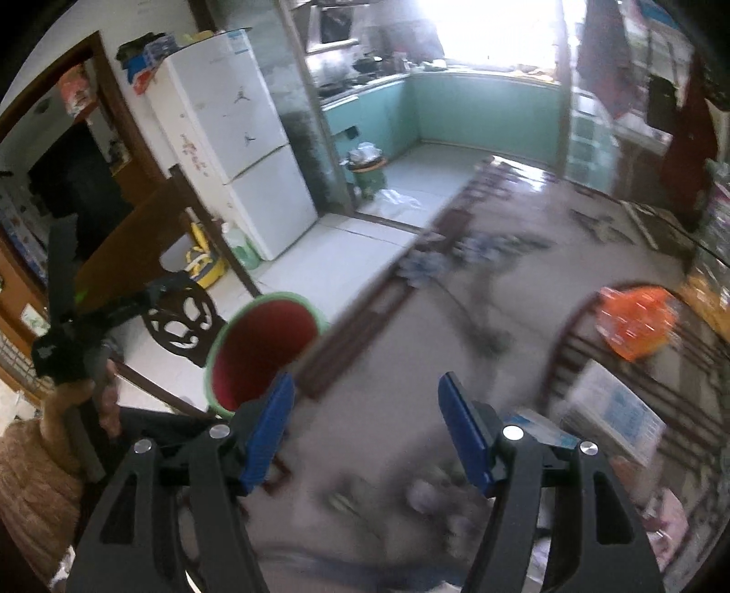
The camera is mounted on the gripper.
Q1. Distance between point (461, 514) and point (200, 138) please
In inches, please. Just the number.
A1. 64

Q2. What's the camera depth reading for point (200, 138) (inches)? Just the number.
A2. 41

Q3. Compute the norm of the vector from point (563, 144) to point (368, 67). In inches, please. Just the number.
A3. 81

